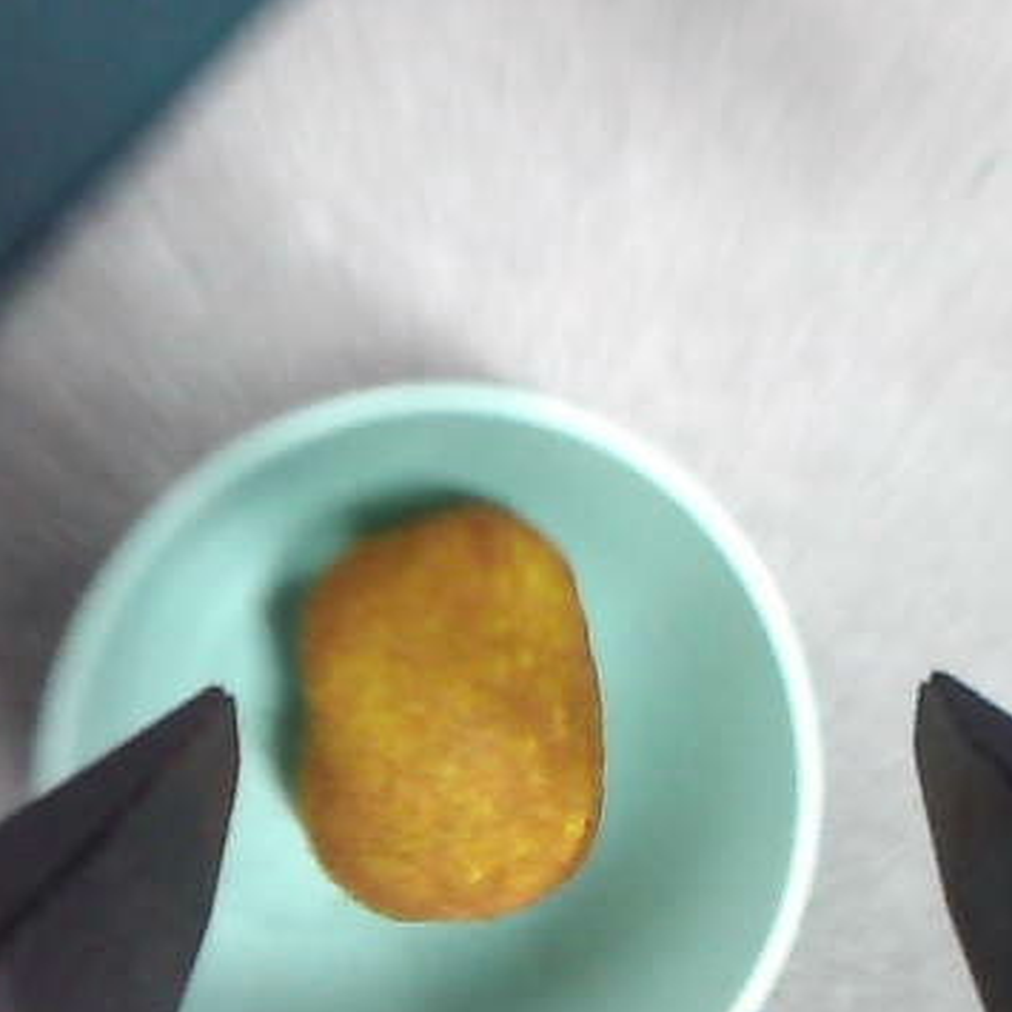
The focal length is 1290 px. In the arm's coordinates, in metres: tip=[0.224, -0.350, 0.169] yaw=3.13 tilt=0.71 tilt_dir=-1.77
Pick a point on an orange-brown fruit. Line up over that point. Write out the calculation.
Orange-brown fruit: at (451, 708)
Going straight down, the gripper lands at: (499, 781)
Error right in the picture ≈ -0.008 m
Error up in the picture ≈ 0.011 m
Picture right, in the arm's axes = (cos(yaw), sin(yaw)) = (cos(3.13), sin(3.13)) = (-1.000, 0.012)
Picture up, in the arm's axes = (-sin(yaw), cos(yaw)) = (-0.012, -1.000)
Move = error right × picture right + error up × picture up = -0.008 × (-1.000, 0.012) + 0.011 × (-0.012, -1.000) = (0.008, -0.011) m
New position = tip + move = (0.224, -0.350) + (0.008, -0.011) = (0.232, -0.361) m
Length of the move = √(0.008² + (-0.011)²) = 0.014 m
Lined up before moving (within 0.02 m)? 0.014 < 0.02, so yes
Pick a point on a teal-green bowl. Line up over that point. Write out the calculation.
Teal-green bowl: at (719, 665)
Going straight down, the gripper lands at: (499, 781)
Error right in the picture ≈ 0.042 m
Error up in the picture ≈ 0.020 m
Picture right, in the arm's axes = (cos(yaw), sin(yaw)) = (cos(3.13), sin(3.13)) = (-1.000, 0.012)
Picture up, in the arm's axes = (-sin(yaw), cos(yaw)) = (-0.012, -1.000)
Move = error right × picture right + error up × picture up = 0.042 × (-1.000, 0.012) + 0.020 × (-0.012, -1.000) = (-0.042, -0.019) m
New position = tip + move = (0.224, -0.350) + (-0.042, -0.019) = (0.182, -0.369) m
Length of the move = √((-0.042)² + (-0.019)²) = 0.046 m
Lined up before moving (within 0.02 m)? 0.046 ≥ 0.02, so no
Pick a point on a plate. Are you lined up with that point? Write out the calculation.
Plate: at (203, 611)
Going straight down, the gripper lands at: (499, 781)
Error right in the picture ≈ -0.053 m
Error up in the picture ≈ 0.032 m
Picture right, in the arm's axes = (cos(yaw), sin(yaw)) = (cos(3.13), sin(3.13)) = (-1.000, 0.012)
Picture up, in the arm's axes = (-sin(yaw), cos(yaw)) = (-0.012, -1.000)
Move = error right × picture right + error up × picture up = -0.053 × (-1.000, 0.012) + 0.032 × (-0.012, -1.000) = (0.053, -0.033) m
New position = tip + move = (0.224, -0.350) + (0.053, -0.033) = (0.277, -0.383) m
Length of the move = √(0.053² + (-0.033)²) = 0.062 m
Lined up (within 0.02 m)? 0.062 ≥ 0.02, so no
